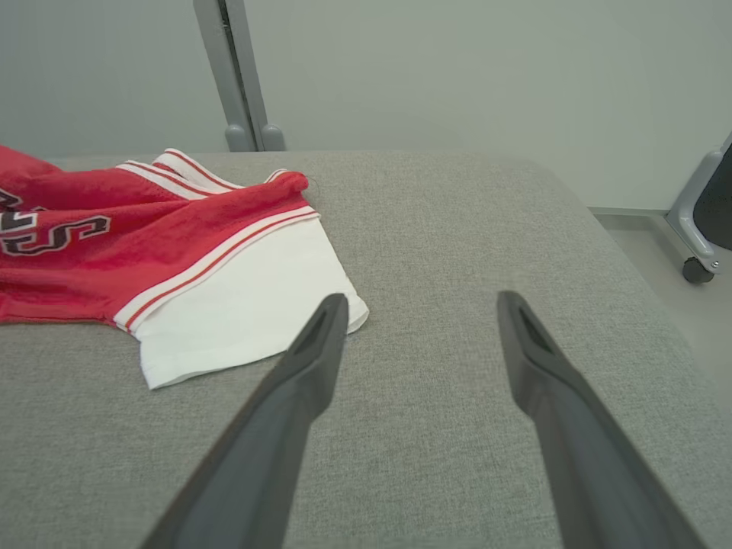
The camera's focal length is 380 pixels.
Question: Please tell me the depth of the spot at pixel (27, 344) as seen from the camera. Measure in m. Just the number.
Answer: 0.253

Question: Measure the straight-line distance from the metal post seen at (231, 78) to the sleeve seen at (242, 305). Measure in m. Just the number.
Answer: 0.609

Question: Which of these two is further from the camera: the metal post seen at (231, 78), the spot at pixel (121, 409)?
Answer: metal post seen at (231, 78)

